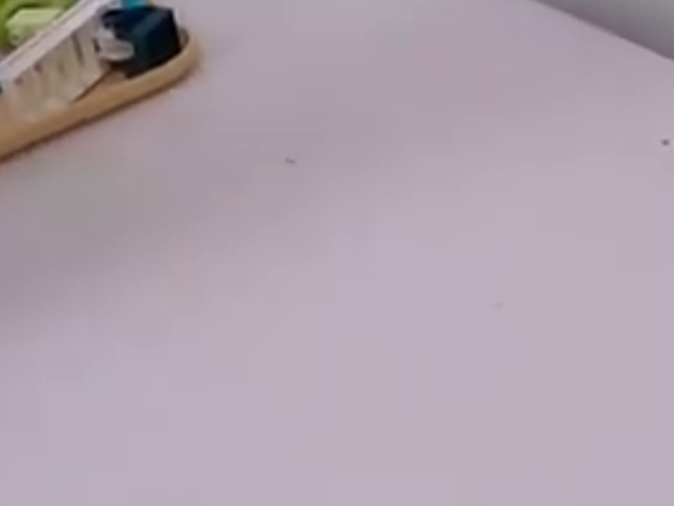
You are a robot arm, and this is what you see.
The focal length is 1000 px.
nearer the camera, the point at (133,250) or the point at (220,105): The point at (133,250)
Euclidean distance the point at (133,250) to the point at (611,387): 22.5 cm
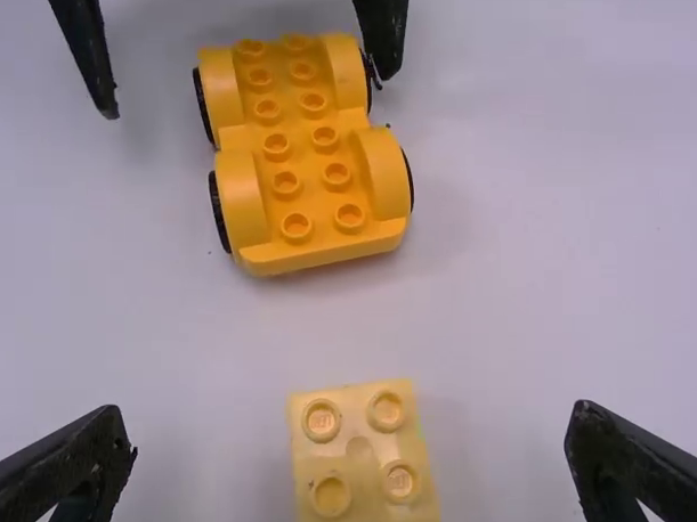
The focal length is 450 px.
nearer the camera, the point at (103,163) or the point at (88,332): The point at (88,332)
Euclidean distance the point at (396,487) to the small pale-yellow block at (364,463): 0.9 cm
